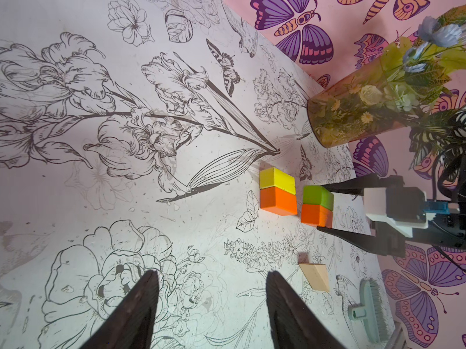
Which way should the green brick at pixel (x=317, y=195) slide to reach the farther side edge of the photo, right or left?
Left.

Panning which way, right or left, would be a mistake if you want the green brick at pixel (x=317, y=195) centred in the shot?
Left.

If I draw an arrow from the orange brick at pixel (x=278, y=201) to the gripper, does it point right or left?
Left.

